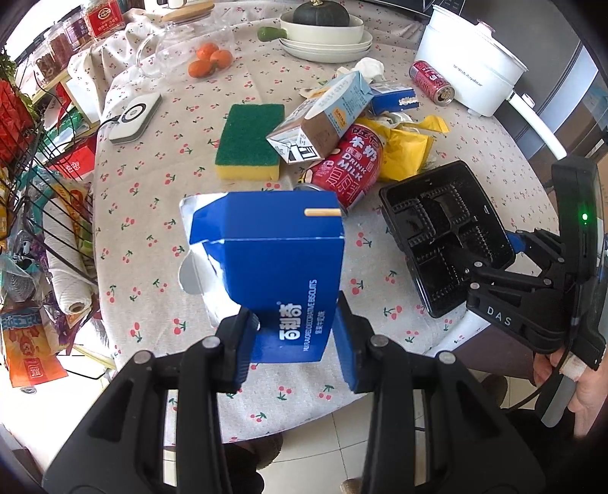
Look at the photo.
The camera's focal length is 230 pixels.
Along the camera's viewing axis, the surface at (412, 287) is 19.1 centimeters out.
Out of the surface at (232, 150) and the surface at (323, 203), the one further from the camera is the surface at (232, 150).
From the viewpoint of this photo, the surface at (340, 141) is 18.2 centimeters away.
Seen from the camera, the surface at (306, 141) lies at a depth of 16.4 centimeters.
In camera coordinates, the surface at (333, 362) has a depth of 16.4 centimeters.
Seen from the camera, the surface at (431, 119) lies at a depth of 18.5 centimeters.
